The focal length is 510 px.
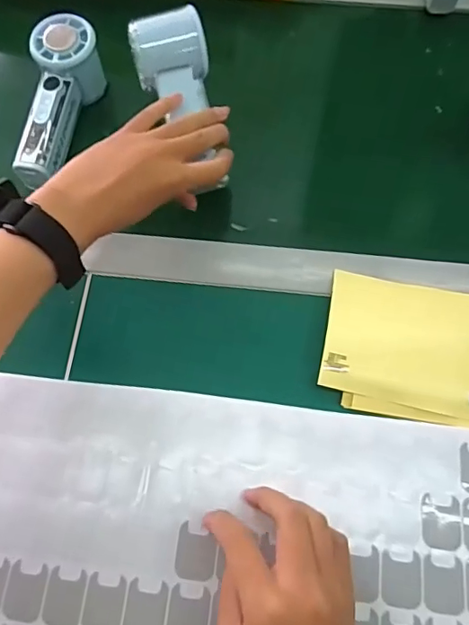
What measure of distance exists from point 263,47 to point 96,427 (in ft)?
1.719

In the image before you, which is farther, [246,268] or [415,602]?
[246,268]

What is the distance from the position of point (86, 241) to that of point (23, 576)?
22.8cm

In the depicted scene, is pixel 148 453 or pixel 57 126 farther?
pixel 57 126

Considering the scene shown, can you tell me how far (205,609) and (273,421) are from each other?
12.7 cm

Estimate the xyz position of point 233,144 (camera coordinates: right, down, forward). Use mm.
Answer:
(-3, -242, 731)

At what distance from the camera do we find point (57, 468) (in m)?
0.351

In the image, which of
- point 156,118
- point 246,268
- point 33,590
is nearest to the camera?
point 33,590

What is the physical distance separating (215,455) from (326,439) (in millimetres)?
81

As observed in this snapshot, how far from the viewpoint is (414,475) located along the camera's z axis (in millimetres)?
357

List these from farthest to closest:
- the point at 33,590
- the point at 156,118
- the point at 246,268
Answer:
the point at 246,268 > the point at 156,118 > the point at 33,590

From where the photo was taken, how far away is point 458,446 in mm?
363

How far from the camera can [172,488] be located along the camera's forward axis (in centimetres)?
34.2

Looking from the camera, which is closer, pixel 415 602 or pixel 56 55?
pixel 415 602

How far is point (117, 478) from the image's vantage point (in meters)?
0.346

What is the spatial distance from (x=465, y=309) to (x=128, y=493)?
28.9 cm

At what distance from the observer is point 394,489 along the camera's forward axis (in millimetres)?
354

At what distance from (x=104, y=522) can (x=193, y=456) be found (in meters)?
0.072

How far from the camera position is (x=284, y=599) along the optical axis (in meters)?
0.268

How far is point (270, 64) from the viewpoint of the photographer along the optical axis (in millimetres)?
667

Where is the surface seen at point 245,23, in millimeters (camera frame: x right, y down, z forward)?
(13, -353, 623)

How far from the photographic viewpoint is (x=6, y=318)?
12.39 inches

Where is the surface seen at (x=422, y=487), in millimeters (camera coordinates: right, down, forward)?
(128, 120, 354)
